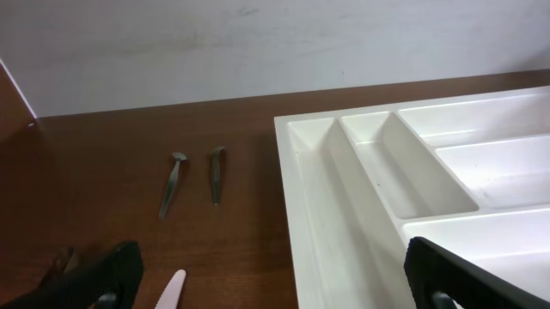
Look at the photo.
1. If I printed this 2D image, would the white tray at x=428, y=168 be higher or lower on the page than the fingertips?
Higher
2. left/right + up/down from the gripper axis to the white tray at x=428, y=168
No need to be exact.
Right 18 centimeters, then down 8 centimeters
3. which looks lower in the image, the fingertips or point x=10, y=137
The fingertips
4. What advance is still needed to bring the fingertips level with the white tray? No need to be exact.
21 centimeters
